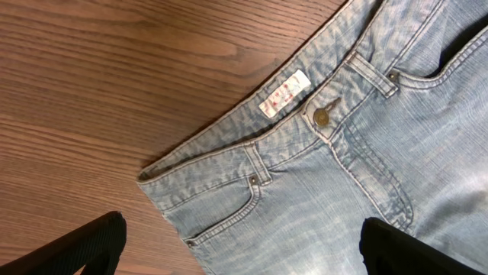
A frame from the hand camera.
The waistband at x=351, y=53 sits 20 centimetres from the gripper's fingertips.
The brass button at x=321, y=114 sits 18 centimetres from the gripper's fingertips.
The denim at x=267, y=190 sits 19 centimetres from the gripper's fingertips.
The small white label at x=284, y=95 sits 17 centimetres from the gripper's fingertips.
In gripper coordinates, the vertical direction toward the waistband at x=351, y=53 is up.
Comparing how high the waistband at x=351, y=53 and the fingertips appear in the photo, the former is higher.
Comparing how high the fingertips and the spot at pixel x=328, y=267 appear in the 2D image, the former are higher.
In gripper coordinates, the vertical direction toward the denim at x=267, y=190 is down.
